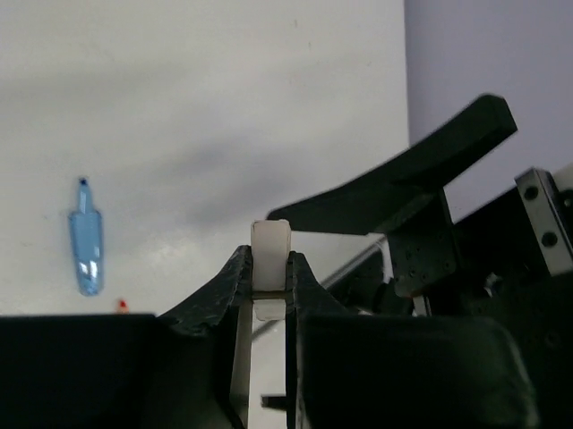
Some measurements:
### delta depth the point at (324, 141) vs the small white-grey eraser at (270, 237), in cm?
roughly 41.4 cm

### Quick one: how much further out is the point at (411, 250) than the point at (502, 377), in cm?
roughly 16.5 cm

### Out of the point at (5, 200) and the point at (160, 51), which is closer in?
the point at (5, 200)

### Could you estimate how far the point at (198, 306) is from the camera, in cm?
roughly 8.5 cm

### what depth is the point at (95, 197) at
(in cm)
roughly 33.7 cm

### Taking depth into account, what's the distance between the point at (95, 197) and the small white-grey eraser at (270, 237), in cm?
roughly 26.9 cm

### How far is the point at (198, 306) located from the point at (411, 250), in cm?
roughly 14.3 cm

